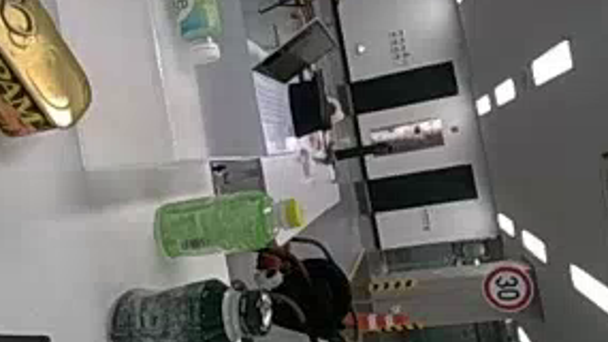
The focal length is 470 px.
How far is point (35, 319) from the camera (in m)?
0.33
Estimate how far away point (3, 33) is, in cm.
28.0
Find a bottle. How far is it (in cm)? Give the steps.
Position in the image: (229, 223)
Edge pixels: (155, 229), (302, 217)
Apparent size = √((302 - 155)² + (229 - 217)²) = 147 px
True size ≈ 15.7 cm
Depth = focal length × true size / apparent size = 470 × 15.7 / 147 = 50.2 cm
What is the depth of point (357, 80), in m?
8.73
